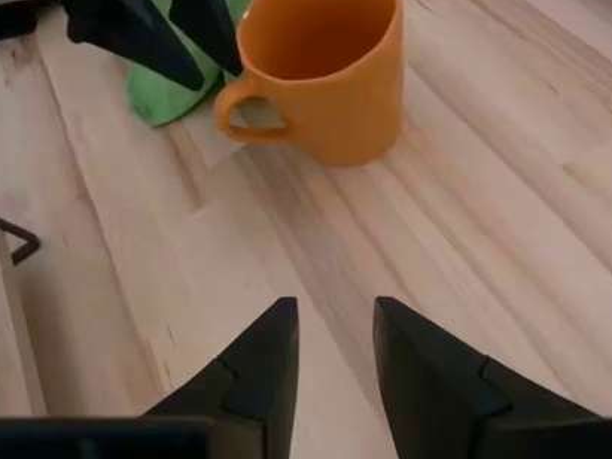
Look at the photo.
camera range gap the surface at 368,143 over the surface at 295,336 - 0.21 m
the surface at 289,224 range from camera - 0.32 m
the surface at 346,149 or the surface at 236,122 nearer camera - the surface at 346,149
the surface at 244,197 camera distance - 0.34 m
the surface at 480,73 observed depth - 0.33 m
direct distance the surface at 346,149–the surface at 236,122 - 0.10 m
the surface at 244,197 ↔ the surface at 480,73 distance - 0.18 m
